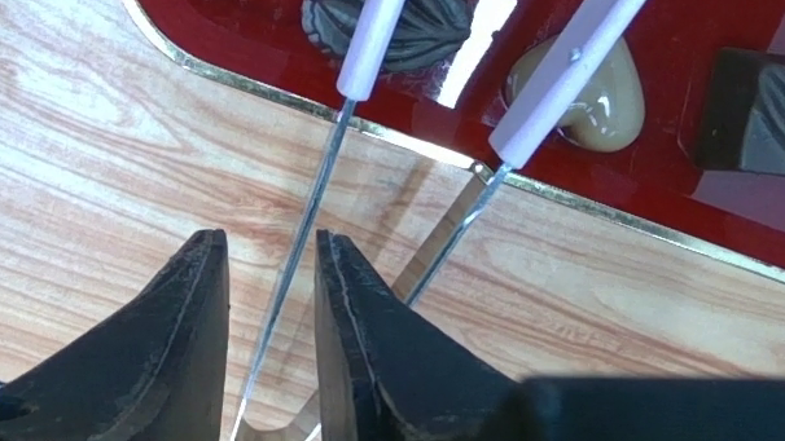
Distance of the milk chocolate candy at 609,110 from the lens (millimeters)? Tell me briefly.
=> Around 174 millimeters.
